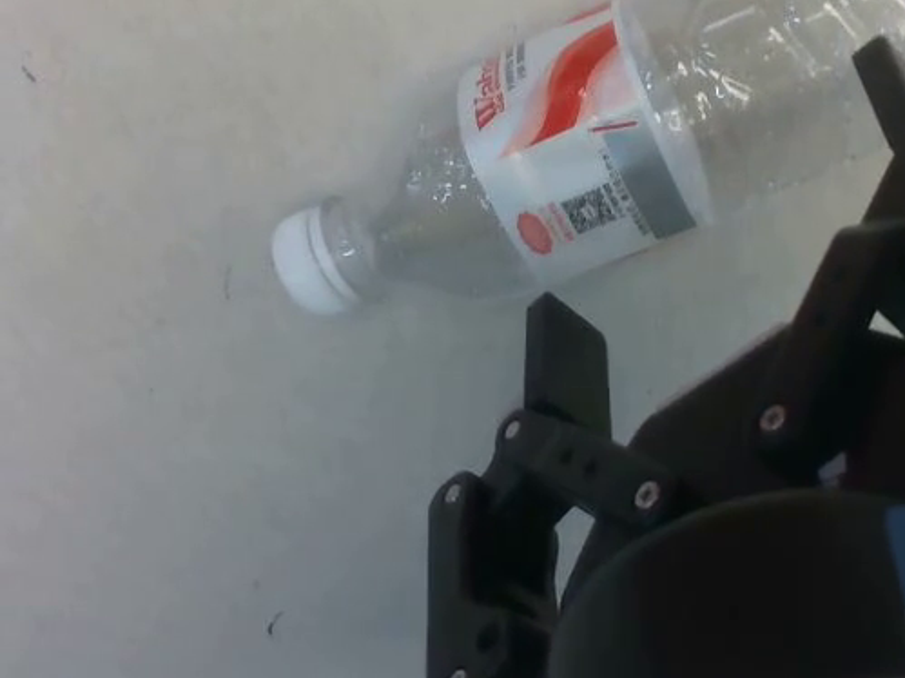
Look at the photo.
> Let's figure out how wide the red-and-white label at (x=566, y=158) is. In centimeters, please. Round it.
Roughly 4 cm.
> What's the straight distance from the white cap at (x=316, y=285) over to the bottle at (x=702, y=93)? In centimeters, please. Round it.
Roughly 12 cm.
> What depth does the camera see the bottle at (x=702, y=93) at? In centimeters, please. Round it.
Roughly 27 cm.
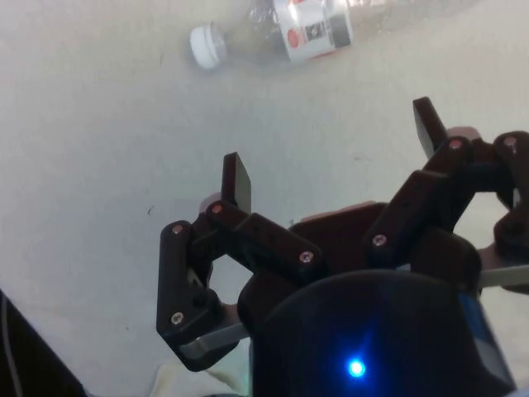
> What's the straight distance from the bottle at (x=279, y=31) over to the white cap at (x=208, y=47)? In centimeters, please. Round it.
Roughly 6 cm.
> What depth does the camera see the bottle at (x=279, y=31) at? In centimeters, please. Round it.
Roughly 36 cm.
